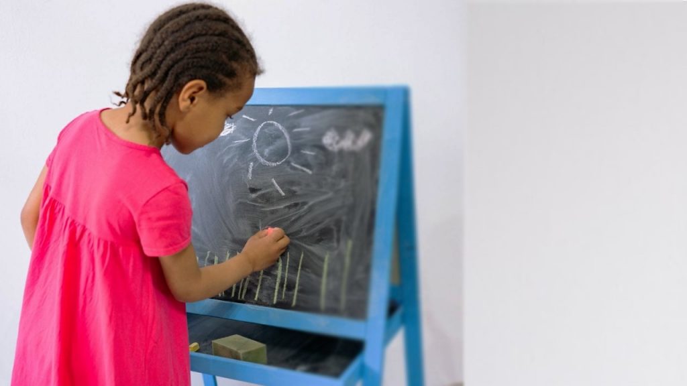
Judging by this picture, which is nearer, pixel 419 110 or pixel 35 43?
pixel 419 110

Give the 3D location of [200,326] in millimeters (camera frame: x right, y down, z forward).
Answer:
(-271, 255, 1280)

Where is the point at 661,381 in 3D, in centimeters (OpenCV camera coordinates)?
(63, 37, 133)

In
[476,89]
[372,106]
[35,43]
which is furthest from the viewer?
[35,43]

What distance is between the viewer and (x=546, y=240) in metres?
1.25

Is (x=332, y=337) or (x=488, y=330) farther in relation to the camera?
(x=488, y=330)

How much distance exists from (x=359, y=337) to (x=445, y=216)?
0.25 meters

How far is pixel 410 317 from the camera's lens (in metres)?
1.02

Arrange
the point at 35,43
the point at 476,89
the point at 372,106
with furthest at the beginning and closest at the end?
1. the point at 35,43
2. the point at 476,89
3. the point at 372,106

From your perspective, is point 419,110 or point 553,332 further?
point 553,332

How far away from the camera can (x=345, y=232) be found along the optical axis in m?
1.03

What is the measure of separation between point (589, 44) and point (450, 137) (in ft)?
1.08

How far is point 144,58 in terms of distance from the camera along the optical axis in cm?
105

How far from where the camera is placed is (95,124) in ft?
3.60

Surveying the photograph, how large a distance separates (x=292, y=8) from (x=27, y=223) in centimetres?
63

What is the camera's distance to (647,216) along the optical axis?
1261mm

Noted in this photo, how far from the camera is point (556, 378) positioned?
1292 millimetres

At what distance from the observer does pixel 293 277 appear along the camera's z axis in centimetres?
115

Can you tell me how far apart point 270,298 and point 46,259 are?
391 mm

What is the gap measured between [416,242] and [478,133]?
0.94ft

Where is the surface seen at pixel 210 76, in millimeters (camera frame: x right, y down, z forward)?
(-205, -181, 1041)

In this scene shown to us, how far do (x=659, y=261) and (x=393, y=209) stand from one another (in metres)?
0.63

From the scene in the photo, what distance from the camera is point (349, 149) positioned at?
3.31ft
